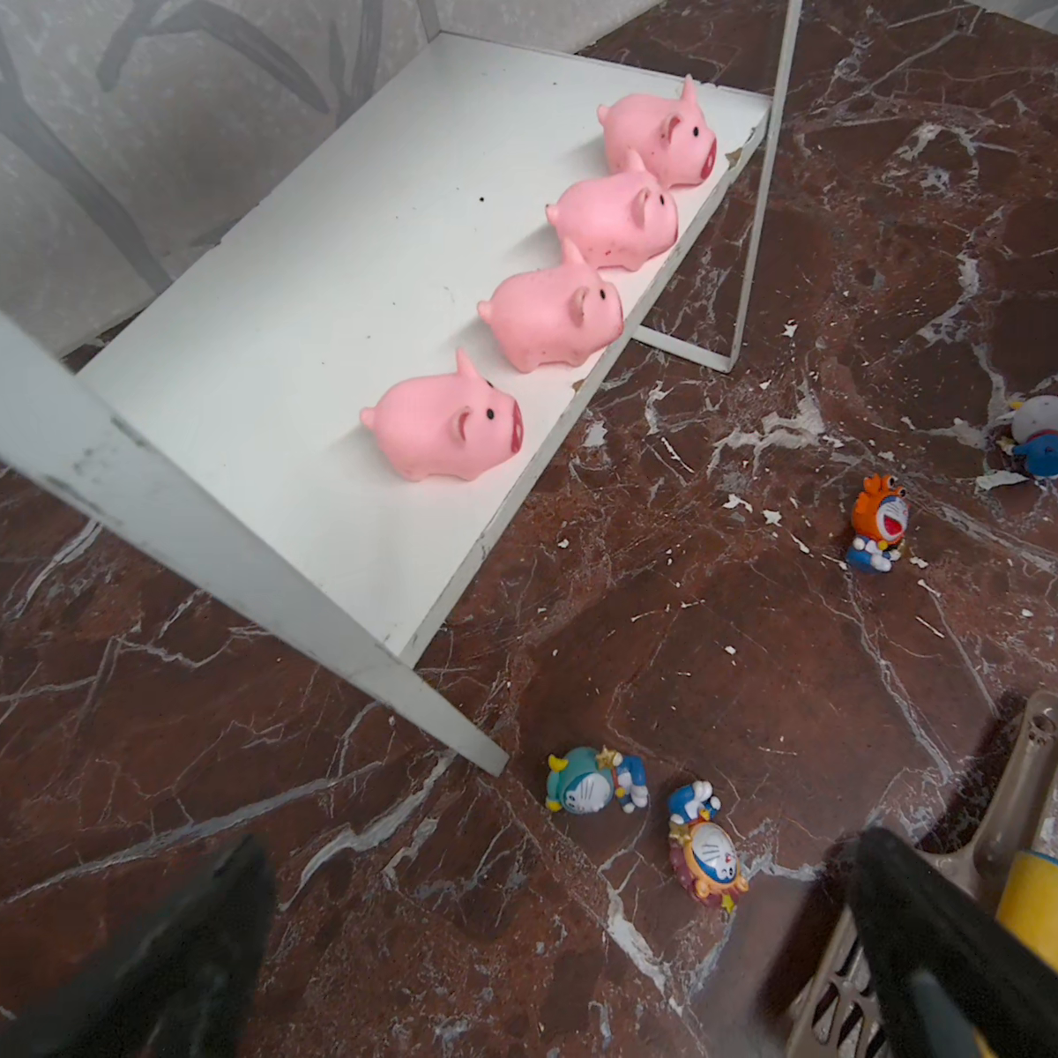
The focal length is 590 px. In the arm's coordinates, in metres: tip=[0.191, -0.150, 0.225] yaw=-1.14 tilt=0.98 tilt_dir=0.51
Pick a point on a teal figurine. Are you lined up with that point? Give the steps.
Teal figurine: pixel (592, 780)
Going straight down, the gripper lands at: (611, 875)
Offset right in the picture ~ -0.006 m
Offset up in the picture ~ 0.037 m
Picture right, in the arm's axes = (cos(yaw), sin(yaw)) = (cos(-1.14), sin(-1.14)) = (0.418, -0.909)
Picture up, in the arm's axes = (-sin(yaw), cos(yaw)) = (0.909, 0.418)
Move = offset right * picture right + offset up * picture up = -0.006 * (0.418, -0.909) + 0.037 * (0.909, 0.418) = (0.031, 0.021) m
New position = tip + move = (0.191, -0.150) + (0.031, 0.021) = (0.222, -0.129) m
Length of the move = sqrt(0.031**2 + 0.021**2) = 0.037 m
Lined up (within 0.02 m)? 0.037 >= 0.02, so no
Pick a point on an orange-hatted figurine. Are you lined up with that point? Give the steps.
Orange-hatted figurine: pixel (879, 509)
Going straight down, the gripper lands at: (611, 875)
Offset right in the picture ~ 0.155 m
Offset up in the picture ~ 0.162 m
Picture right, in the arm's axes = (cos(yaw), sin(yaw)) = (cos(-1.14), sin(-1.14)) = (0.418, -0.909)
Picture up, in the arm's axes = (-sin(yaw), cos(yaw)) = (0.909, 0.418)
Move = offset right * picture right + offset up * picture up = 0.155 * (0.418, -0.909) + 0.162 * (0.909, 0.418) = (0.212, -0.073) m
New position = tip + move = (0.191, -0.150) + (0.212, -0.073) = (0.403, -0.223) m
Length of the move = sqrt(0.212**2 + (-0.073)**2) = 0.224 m
Lined up (within 0.02 m)? 0.224 >= 0.02, so no
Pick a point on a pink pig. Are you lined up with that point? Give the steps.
Pink pig: pixel (444, 424)
Going straight down, the gripper lands at: (611, 875)
Offset right in the picture ~ -0.039 m
Offset up in the picture ~ 0.115 m
Picture right, in the arm's axes = (cos(yaw), sin(yaw)) = (cos(-1.14), sin(-1.14)) = (0.418, -0.909)
Picture up, in the arm's axes = (-sin(yaw), cos(yaw)) = (0.909, 0.418)
Move = offset right * picture right + offset up * picture up = -0.039 * (0.418, -0.909) + 0.115 * (0.909, 0.418) = (0.088, 0.084) m
New position = tip + move = (0.191, -0.150) + (0.088, 0.084) = (0.279, -0.066) m
Length of the move = sqrt(0.088**2 + 0.084**2) = 0.122 m
Lined up (within 0.02 m)? 0.122 >= 0.02, so no
